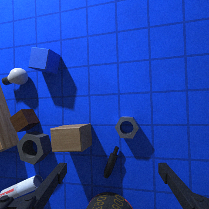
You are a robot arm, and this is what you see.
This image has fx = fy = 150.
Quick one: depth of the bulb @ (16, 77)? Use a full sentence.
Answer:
Relative to the camera, the bulb @ (16, 77) sits at a depth of 21.8 centimetres.
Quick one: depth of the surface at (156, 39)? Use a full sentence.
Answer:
Relative to the camera, the surface at (156, 39) sits at a depth of 19.1 centimetres.
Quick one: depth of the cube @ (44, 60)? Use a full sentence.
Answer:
Relative to the camera, the cube @ (44, 60) sits at a depth of 20.1 centimetres.
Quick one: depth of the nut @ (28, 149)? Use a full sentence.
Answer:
Relative to the camera, the nut @ (28, 149) sits at a depth of 22.8 centimetres.
